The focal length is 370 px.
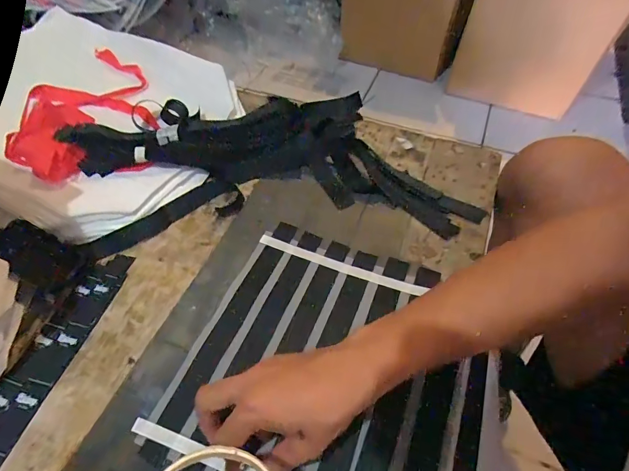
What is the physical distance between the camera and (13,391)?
0.358m

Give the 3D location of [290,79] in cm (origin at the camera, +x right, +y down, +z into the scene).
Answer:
(-8.2, -53.9, 129.0)

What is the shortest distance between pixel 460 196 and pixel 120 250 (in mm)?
435

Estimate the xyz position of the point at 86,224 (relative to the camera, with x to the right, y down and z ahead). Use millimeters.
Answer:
(-273, -13, 444)

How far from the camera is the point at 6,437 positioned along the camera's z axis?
13.16 inches

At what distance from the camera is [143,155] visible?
1.637 feet

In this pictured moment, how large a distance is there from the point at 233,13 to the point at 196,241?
1.171 metres

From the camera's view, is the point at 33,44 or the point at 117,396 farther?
the point at 33,44

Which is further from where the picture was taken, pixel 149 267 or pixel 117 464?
pixel 149 267

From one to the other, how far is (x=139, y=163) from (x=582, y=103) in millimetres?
1481

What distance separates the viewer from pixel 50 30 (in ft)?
2.152

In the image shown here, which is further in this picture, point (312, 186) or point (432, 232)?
point (312, 186)

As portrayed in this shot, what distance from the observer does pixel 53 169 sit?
1.553 ft

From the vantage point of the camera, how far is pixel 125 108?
0.577 meters

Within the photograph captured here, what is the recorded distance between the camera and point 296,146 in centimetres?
53.1

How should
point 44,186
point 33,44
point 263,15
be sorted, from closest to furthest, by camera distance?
point 44,186 < point 33,44 < point 263,15

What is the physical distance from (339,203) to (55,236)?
1.142 feet

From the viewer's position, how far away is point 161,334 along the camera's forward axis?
15.38 inches

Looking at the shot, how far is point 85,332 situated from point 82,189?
0.607 feet

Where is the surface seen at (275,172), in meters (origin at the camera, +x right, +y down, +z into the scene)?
(-0.055, -0.089, 0.525)

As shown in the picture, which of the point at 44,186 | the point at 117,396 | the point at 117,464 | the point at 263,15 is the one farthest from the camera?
the point at 263,15

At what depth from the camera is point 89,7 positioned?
0.979m

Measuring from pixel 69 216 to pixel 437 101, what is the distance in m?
1.169
